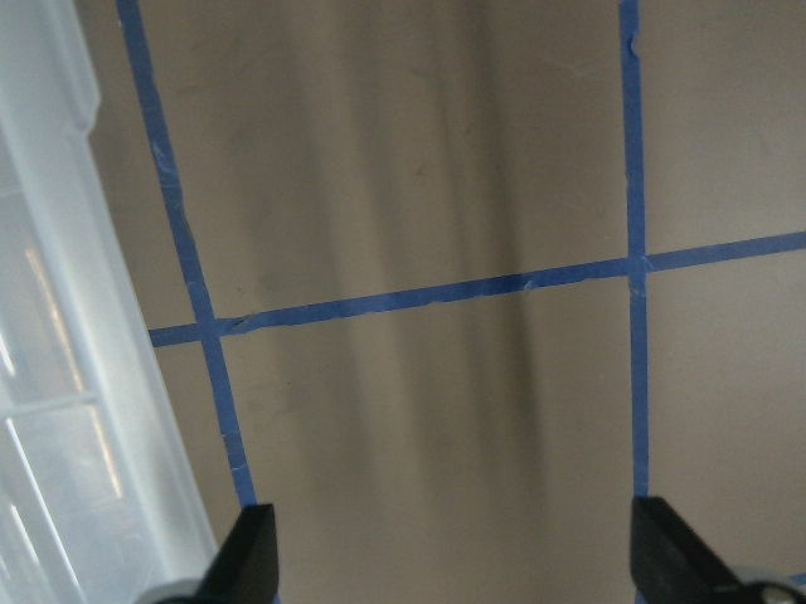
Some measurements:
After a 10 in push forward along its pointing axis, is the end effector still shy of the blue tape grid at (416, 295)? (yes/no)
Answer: No.
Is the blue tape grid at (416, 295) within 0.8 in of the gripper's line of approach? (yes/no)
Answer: No.
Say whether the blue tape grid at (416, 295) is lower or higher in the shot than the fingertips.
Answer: Higher.
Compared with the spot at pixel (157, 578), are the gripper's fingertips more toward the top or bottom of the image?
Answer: Top.
